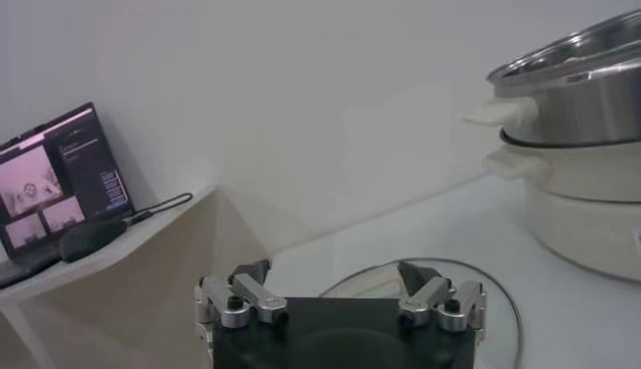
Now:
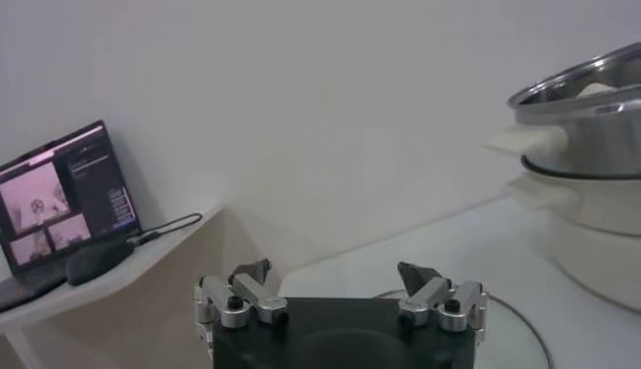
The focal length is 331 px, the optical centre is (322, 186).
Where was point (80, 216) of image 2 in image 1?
[73, 198]
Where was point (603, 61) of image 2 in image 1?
[579, 37]
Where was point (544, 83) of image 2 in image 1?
[523, 60]
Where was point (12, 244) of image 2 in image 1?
[7, 227]
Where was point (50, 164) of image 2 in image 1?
[41, 148]
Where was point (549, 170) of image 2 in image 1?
[523, 142]
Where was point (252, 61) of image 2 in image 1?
[240, 41]
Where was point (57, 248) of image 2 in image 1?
[52, 230]
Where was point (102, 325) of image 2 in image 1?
[100, 305]
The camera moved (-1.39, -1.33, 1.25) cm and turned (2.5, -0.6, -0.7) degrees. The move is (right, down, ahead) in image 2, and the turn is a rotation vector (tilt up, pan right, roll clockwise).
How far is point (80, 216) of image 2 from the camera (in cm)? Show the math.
In image 1: (73, 198)
Lens distortion: small
Corrected for the turn = (73, 198) rotated by (-2.5, 0.6, 0.7) degrees = (78, 209)
Shift in y = 209 - 216 = -7 px, too small to triangulate
Estimated depth ≈ 73.6 cm
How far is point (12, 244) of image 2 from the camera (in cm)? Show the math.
In image 1: (7, 227)
Lens distortion: small
Corrected for the turn = (7, 227) rotated by (-2.5, 0.6, 0.7) degrees = (11, 237)
Shift in y = 237 - 244 = -7 px, too small to triangulate
Estimated depth ≈ 77.2 cm
